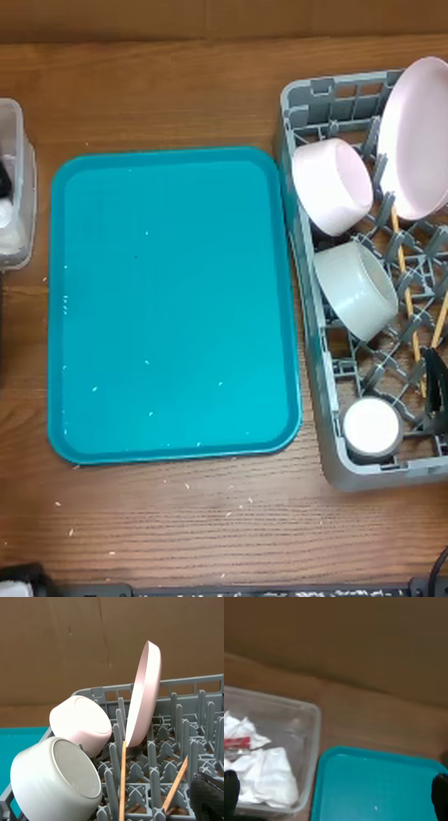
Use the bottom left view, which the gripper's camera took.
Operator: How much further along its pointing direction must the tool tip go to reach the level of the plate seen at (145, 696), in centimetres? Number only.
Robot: 18.2
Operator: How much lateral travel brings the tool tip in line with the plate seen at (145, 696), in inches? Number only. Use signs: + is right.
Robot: +2.7
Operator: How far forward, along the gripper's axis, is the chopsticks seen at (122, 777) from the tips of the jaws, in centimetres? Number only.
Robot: 14.4
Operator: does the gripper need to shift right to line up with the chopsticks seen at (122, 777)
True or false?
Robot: True.
